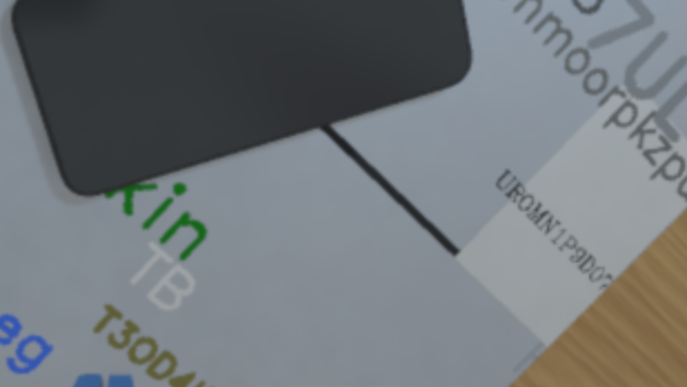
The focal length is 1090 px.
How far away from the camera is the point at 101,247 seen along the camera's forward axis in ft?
1.18

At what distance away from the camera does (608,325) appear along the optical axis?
55.13 inches

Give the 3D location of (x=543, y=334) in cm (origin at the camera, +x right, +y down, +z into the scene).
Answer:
(7.4, 5.3, 42.0)

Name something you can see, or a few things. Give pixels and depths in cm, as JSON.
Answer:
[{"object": "phone", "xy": [245, 36], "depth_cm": 34.6}]

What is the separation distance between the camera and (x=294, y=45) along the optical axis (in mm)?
352

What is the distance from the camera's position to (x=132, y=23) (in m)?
0.33

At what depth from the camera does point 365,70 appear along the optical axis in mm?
361

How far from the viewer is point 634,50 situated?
39.7cm

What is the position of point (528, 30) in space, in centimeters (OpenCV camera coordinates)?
(6.2, -5.6, 38.3)

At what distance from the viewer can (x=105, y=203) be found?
35.6cm

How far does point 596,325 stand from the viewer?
4.579ft
